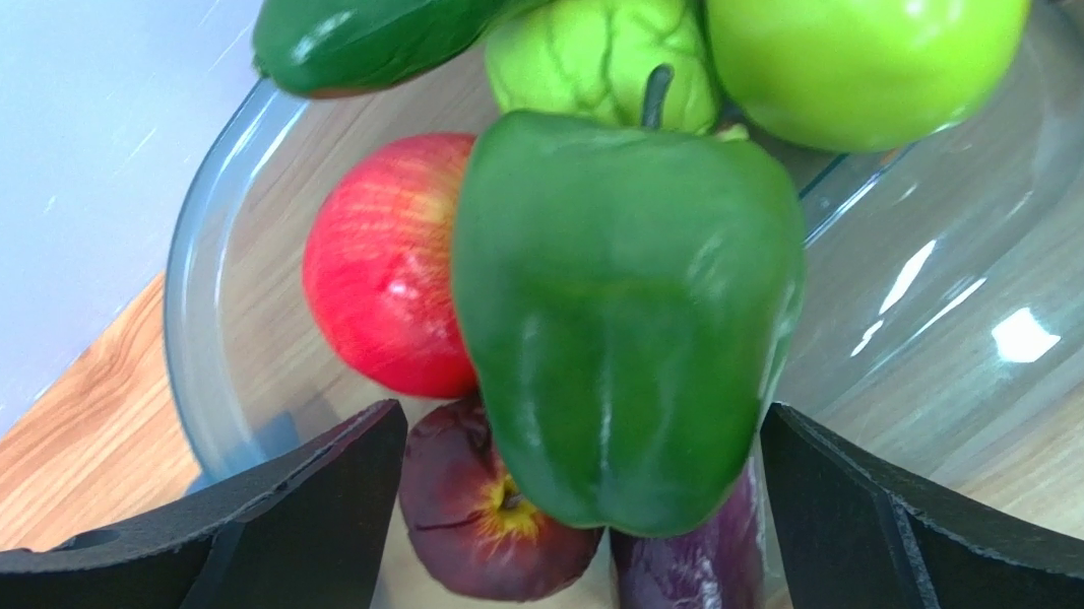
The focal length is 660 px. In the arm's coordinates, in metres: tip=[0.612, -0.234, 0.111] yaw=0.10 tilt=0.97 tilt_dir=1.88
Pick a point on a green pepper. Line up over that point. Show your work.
Green pepper: pixel (623, 305)
Spot straight below the gripper: (584, 425)
Error right in the image ≈ 0.017 m
Error up in the image ≈ 0.023 m
Image right, in the arm's axes = (cos(yaw), sin(yaw)) = (cos(0.10), sin(0.10)) = (0.995, 0.100)
Image up, in the arm's axes = (-sin(yaw), cos(yaw)) = (-0.100, 0.995)
Move = error right * image right + error up * image up = 0.017 * (0.995, 0.100) + 0.023 * (-0.100, 0.995) = (0.015, 0.025) m
New position = tip + move = (0.612, -0.234) + (0.015, 0.025) = (0.627, -0.209) m
Distance to move = sqrt(0.015^2 + 0.025^2) = 0.029 m
Lined up before moving (within 0.02 m)? 0.029 >= 0.02, so no
